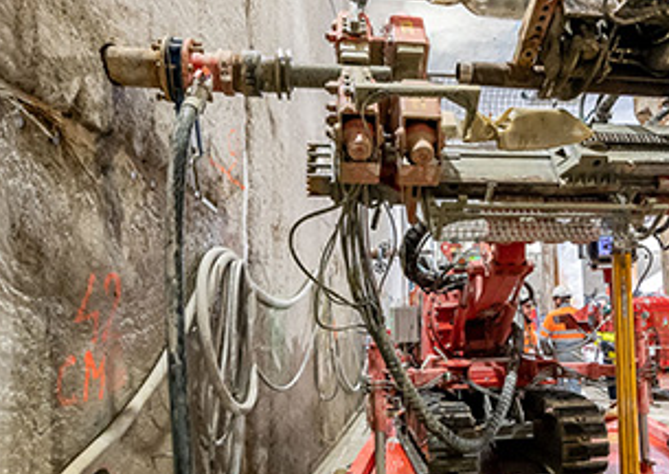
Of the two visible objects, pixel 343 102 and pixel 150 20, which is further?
pixel 150 20

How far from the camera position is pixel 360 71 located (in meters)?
2.32

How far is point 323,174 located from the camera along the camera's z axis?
2.91 metres

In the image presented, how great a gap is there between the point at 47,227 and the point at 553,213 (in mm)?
2439

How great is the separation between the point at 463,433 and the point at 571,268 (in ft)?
61.0

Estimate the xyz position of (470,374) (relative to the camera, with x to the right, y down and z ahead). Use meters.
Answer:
(1.13, 1.11, 4.45)

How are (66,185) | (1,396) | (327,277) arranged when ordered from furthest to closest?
(327,277), (66,185), (1,396)

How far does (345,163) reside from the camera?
250cm

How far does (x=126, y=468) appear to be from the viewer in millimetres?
2405

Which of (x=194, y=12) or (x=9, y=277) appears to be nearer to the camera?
(x=9, y=277)

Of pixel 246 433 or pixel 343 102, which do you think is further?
pixel 246 433

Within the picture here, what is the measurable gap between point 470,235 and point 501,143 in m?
1.07

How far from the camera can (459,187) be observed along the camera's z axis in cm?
301

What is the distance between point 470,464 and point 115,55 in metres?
3.01

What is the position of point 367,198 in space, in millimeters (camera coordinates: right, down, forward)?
(199, -193, 2933)

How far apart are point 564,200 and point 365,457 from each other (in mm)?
2376

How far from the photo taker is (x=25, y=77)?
1.97 meters

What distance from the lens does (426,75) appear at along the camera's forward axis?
2.50 m

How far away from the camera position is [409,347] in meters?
5.63

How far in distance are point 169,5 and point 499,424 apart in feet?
10.2

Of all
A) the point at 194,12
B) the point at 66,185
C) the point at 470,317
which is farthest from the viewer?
the point at 470,317

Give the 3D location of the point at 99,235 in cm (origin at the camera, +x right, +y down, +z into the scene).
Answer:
(-84, 0, 233)

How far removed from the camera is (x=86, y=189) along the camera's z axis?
89.6 inches
